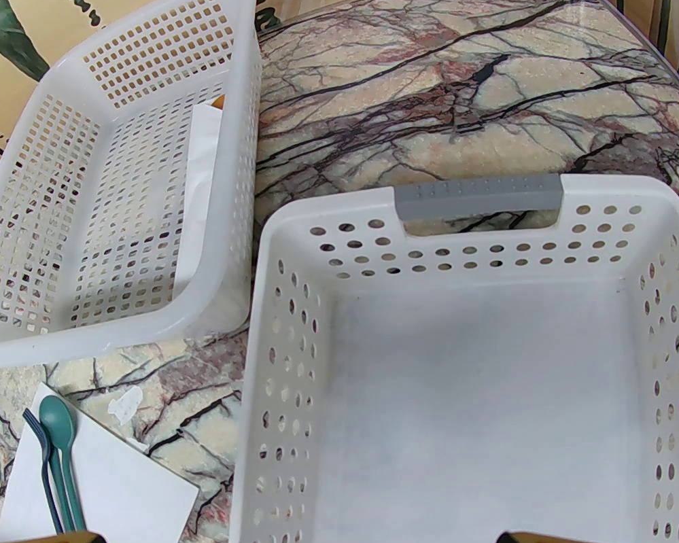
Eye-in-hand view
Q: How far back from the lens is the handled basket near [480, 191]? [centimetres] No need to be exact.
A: 19 cm
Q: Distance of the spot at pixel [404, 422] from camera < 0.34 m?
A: Yes
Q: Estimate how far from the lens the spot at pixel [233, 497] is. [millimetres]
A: 166 mm
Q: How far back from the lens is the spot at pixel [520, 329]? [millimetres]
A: 243 mm
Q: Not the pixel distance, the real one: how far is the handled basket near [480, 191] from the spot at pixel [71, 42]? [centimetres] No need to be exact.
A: 49 cm
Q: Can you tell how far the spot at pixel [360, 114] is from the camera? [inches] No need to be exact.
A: 14 in
